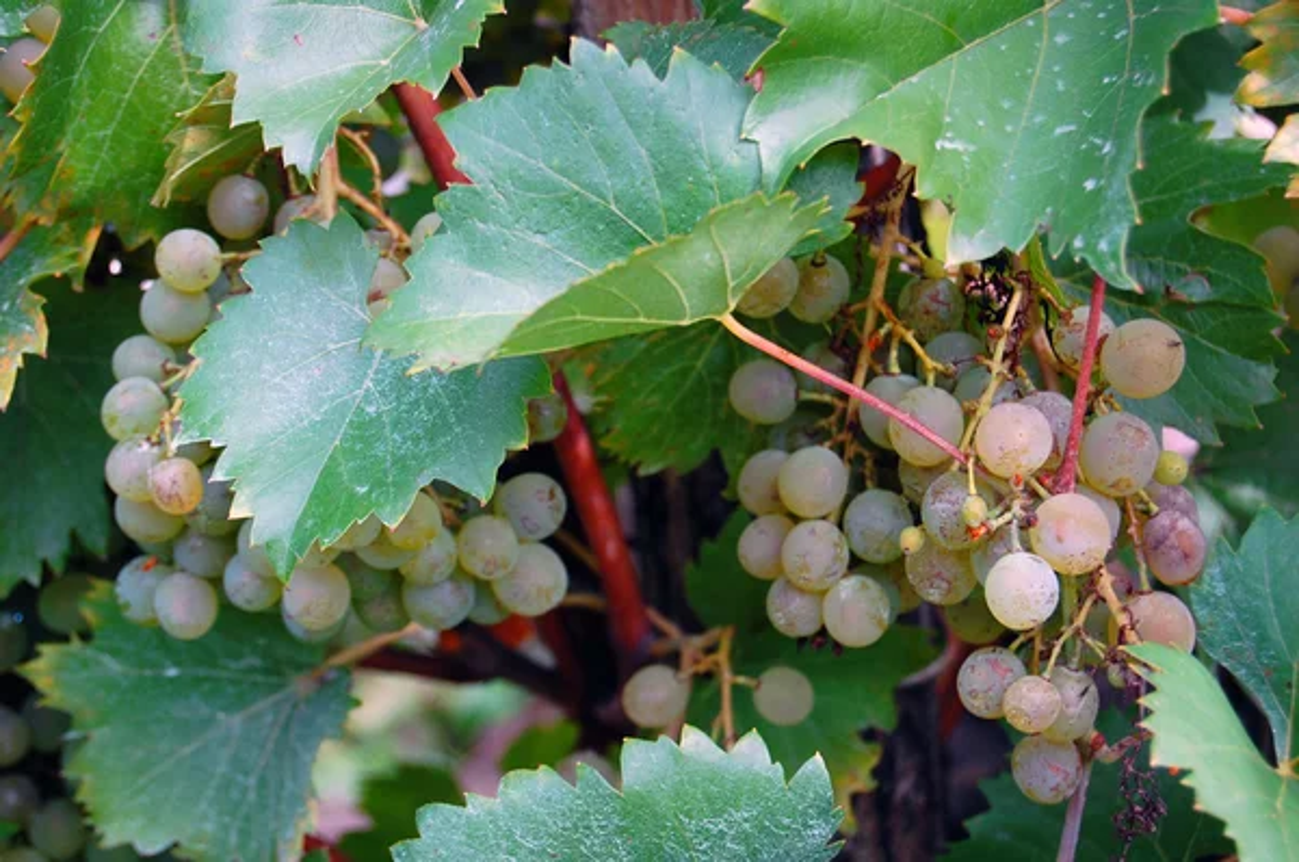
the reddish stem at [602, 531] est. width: 8 mm
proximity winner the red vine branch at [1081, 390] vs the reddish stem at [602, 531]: the red vine branch
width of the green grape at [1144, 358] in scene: 15 mm
